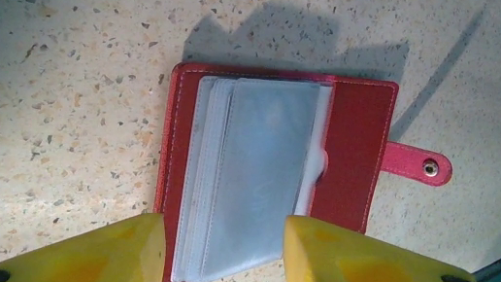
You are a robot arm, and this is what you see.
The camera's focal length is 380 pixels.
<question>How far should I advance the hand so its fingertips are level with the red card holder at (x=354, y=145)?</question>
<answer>That'd be 12.2 centimetres.</answer>
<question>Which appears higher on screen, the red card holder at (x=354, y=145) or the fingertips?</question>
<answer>The red card holder at (x=354, y=145) is higher in the photo.</answer>
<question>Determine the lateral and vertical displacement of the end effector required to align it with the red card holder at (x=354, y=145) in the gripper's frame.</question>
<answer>Move the gripper 7.8 centimetres right and 5.7 centimetres down.</answer>
